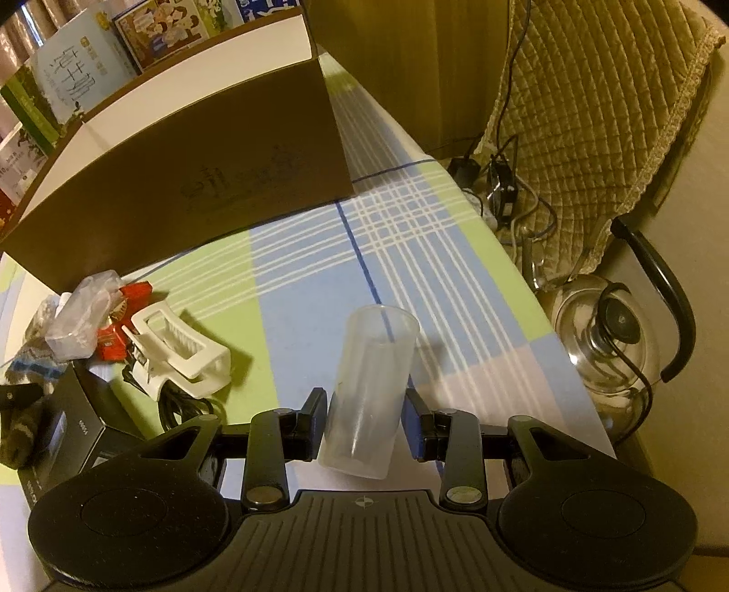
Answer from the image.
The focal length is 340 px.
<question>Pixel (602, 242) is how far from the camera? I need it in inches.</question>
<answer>19.6</answer>
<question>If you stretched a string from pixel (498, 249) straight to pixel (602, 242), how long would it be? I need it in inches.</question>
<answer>17.9</answer>
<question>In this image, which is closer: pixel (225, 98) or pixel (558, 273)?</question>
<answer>pixel (225, 98)</answer>
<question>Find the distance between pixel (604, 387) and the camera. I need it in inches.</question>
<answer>11.8</answer>
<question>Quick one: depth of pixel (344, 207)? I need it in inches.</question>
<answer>10.1</answer>
